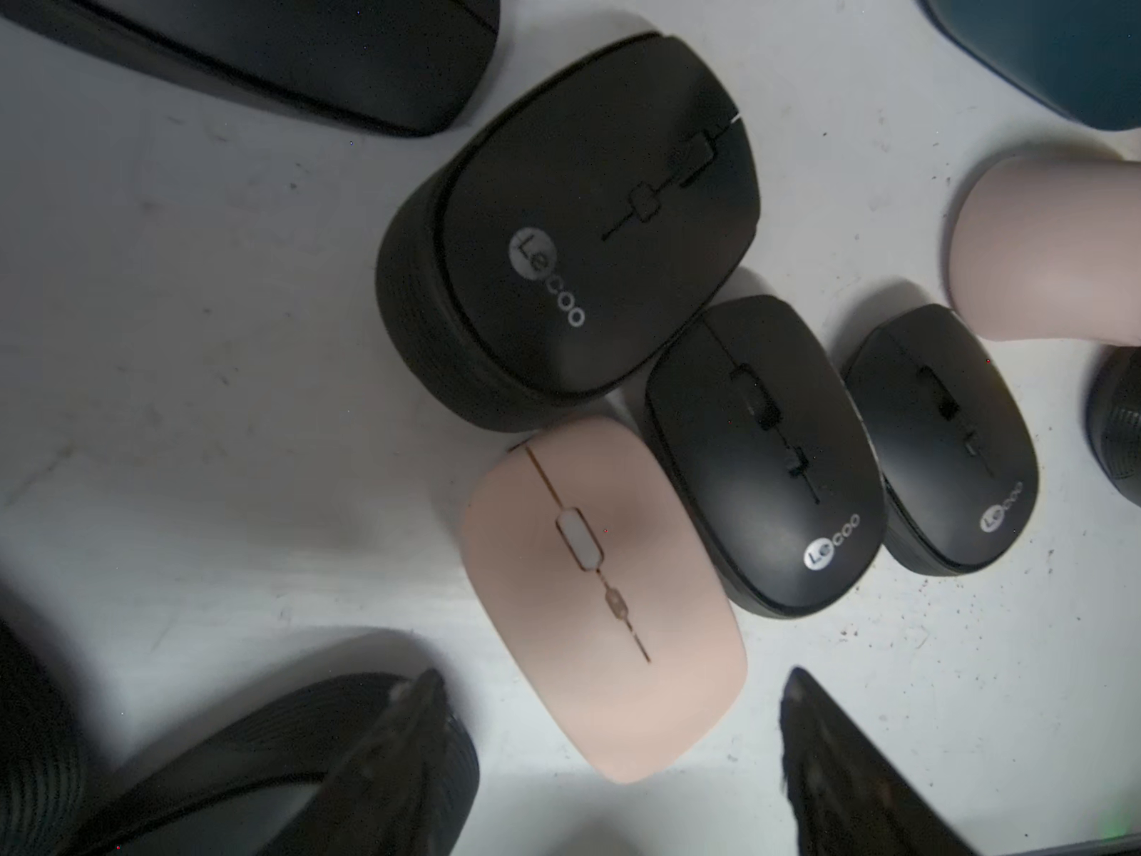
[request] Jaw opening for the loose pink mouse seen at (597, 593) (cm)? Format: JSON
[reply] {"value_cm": 5.5}
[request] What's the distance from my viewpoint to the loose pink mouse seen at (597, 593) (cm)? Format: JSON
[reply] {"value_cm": 11.9}
